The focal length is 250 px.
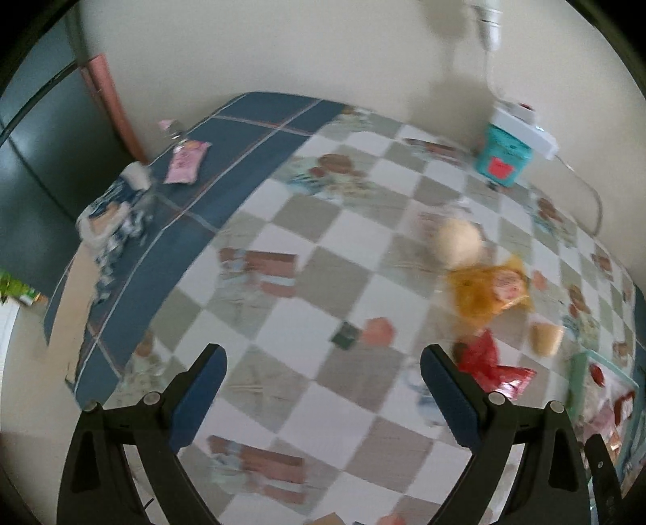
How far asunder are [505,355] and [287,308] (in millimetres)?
239

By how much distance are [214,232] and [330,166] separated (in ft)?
0.586

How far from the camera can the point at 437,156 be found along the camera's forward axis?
338mm

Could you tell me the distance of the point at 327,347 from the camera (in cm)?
21.9

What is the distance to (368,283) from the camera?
0.245 m

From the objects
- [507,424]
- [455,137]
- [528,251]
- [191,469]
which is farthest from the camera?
[455,137]

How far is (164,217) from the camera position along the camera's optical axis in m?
0.292

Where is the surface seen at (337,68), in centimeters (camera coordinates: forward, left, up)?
(35.1, -3.1, 40.3)

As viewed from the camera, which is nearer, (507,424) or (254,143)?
(507,424)

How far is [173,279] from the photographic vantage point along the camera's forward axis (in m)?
0.250

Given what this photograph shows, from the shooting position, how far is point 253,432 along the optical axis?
0.184 meters

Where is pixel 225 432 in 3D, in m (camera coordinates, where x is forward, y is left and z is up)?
(0.182, 0.088, -0.142)

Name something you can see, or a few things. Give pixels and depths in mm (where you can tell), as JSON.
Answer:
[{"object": "checkered tablecloth", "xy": [307, 323], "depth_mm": 228}, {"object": "pale round bun", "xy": [458, 241], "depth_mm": 221}, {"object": "small beige cup snack", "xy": [546, 337]}, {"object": "white power strip", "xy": [525, 127]}, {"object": "yellow snack bag", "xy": [486, 291], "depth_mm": 193}, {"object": "crumpled blue-white bag", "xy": [109, 218]}]

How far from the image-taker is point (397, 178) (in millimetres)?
311

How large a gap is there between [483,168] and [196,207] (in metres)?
0.442

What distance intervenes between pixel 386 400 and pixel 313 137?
37.5 cm

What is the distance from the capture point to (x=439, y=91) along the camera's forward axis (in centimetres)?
30.0

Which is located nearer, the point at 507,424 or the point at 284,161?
the point at 507,424
